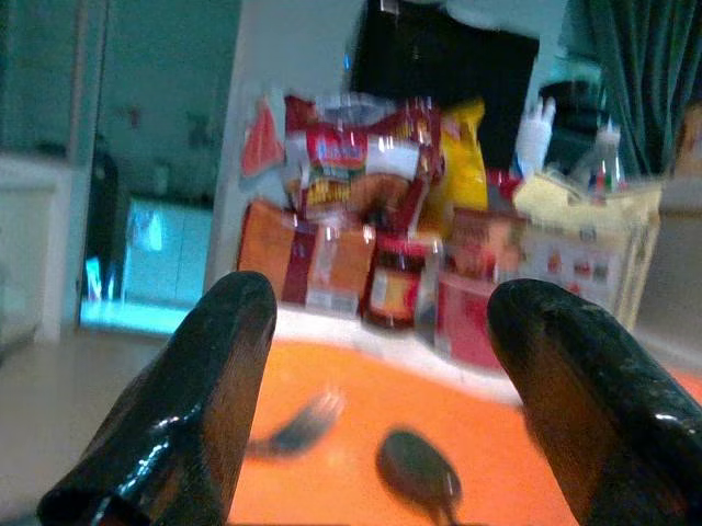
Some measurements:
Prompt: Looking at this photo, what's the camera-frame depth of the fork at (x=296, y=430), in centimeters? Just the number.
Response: 26.2

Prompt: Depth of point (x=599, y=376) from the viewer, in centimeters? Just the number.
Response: 6.5

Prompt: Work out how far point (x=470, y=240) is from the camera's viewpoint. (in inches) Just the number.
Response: 20.5

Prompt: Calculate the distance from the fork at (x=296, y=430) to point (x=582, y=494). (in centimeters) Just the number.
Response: 21.5

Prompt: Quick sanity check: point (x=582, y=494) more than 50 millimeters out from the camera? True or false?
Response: True.

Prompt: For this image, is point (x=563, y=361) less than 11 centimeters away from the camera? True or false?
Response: True.

